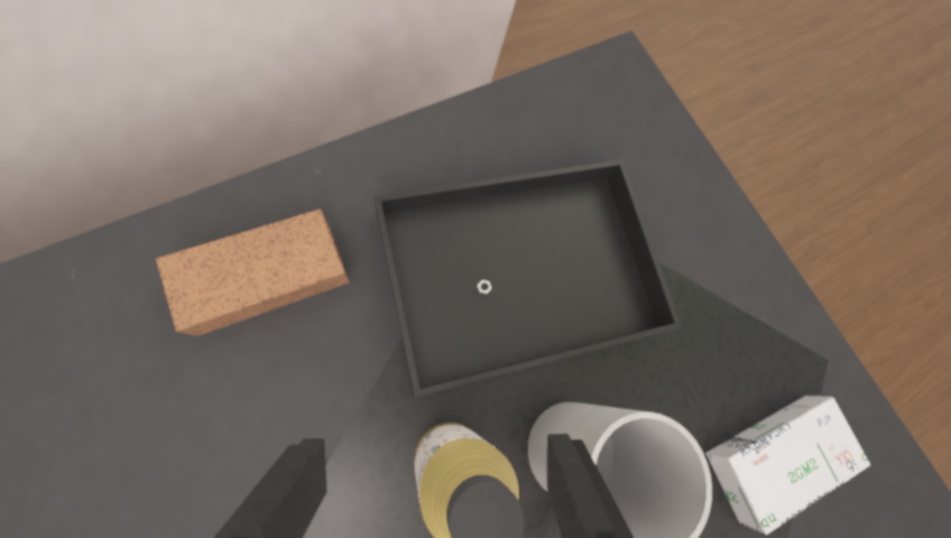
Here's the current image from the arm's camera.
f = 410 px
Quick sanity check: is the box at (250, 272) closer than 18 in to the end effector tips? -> yes
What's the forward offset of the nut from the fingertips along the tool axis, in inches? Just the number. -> 8.2
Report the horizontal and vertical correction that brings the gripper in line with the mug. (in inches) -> right: 4.8 / down: 3.8
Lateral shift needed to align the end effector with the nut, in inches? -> right: 0.8
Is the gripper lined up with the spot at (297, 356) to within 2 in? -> no
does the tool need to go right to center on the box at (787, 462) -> yes
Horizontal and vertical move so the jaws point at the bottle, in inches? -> right: 0.3 / down: 1.6
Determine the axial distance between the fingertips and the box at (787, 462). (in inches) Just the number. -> 7.1
